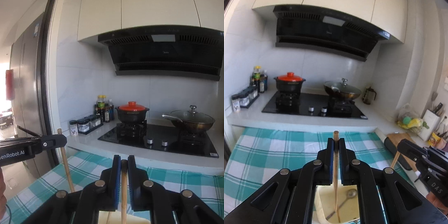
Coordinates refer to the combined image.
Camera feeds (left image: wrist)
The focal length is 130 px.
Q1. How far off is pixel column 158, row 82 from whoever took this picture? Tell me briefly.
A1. The camera is 1014 mm from pixel column 158, row 82.

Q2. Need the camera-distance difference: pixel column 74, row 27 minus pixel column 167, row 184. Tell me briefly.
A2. Around 380 mm deeper.

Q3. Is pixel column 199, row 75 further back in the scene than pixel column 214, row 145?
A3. Yes.

